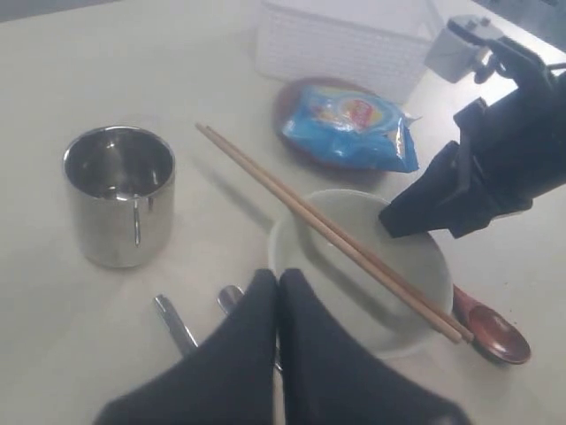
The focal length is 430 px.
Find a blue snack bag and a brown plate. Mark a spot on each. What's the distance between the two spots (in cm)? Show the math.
Blue snack bag: pixel (349, 124), depth ~ 42.9 cm
Brown plate: pixel (287, 104), depth ~ 47.1 cm
Gap in the image plane ~ 6.6 cm
Depth gap = 47.1 - 42.9 = 4.2 cm
Straight-line distance = sqrt(gap in the image plane**2 + depth gap**2) = sqrt(6.6**2 + 4.2**2) = 7.8 cm
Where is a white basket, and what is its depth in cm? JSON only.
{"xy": [340, 40], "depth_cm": 50.7}
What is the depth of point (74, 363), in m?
0.286
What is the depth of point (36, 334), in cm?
29.4
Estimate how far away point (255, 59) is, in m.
0.595
